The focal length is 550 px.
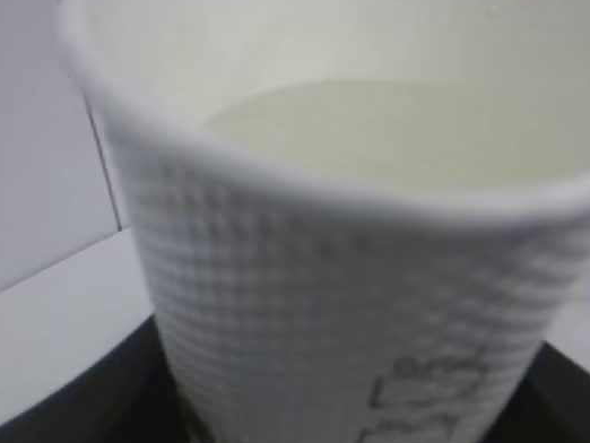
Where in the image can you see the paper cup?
(355, 307)

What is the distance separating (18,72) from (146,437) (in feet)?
1.275

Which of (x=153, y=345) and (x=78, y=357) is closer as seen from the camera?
(x=153, y=345)

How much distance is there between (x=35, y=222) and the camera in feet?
1.488

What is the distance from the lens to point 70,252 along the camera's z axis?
453 mm

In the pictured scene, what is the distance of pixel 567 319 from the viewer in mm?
424

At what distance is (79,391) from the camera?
83 mm

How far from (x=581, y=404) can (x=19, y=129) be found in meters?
0.435

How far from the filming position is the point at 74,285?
392 mm

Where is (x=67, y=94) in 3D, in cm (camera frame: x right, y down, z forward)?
(-17.4, -9.8, 43.4)

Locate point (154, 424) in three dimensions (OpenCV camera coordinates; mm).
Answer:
(-22, 32, 91)

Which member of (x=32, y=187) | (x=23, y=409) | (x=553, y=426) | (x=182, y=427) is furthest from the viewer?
(x=32, y=187)

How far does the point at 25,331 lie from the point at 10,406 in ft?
0.176

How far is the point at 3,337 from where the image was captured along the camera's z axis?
0.355m

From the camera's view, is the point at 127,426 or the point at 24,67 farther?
the point at 24,67

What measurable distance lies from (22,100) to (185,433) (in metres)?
0.377

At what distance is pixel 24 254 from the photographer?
44.8cm

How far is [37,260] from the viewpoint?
0.448 metres
